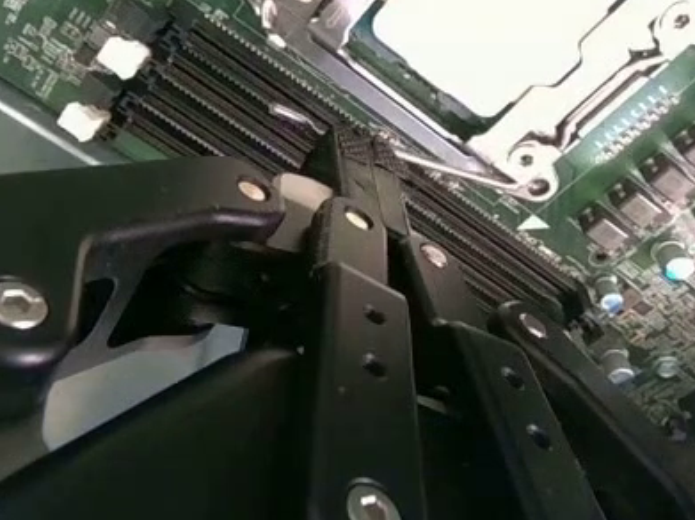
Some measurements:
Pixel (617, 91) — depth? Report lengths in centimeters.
17
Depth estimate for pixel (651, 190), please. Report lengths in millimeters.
189
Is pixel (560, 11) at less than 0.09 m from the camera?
no
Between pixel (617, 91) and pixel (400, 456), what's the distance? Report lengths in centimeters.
13
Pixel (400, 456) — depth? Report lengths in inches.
3
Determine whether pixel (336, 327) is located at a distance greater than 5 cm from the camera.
yes
